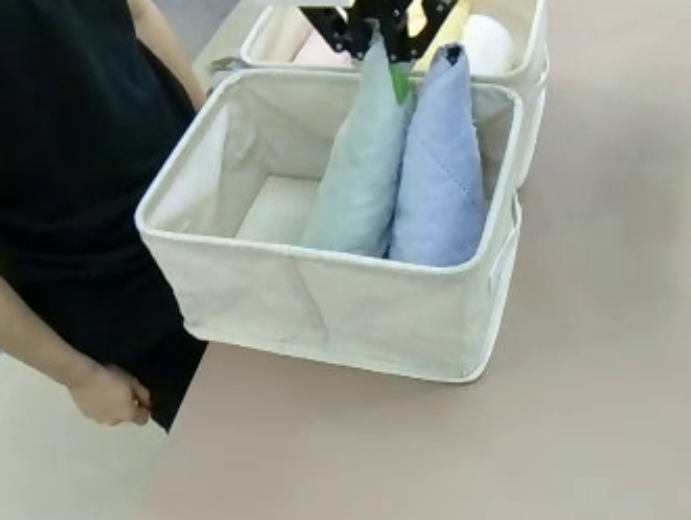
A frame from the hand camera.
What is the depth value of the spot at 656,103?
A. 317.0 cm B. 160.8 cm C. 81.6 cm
C. 81.6 cm
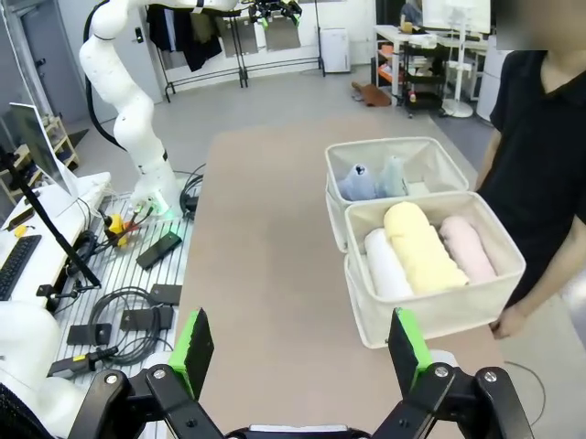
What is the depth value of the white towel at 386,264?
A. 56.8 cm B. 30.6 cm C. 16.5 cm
A. 56.8 cm
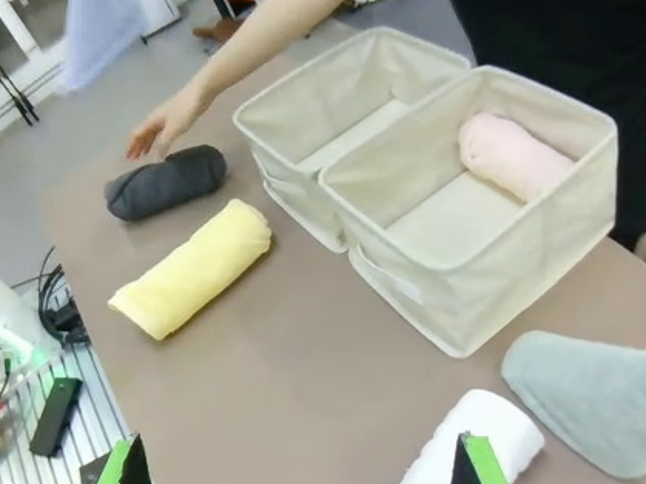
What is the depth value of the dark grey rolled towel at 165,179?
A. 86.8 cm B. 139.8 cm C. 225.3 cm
A. 86.8 cm
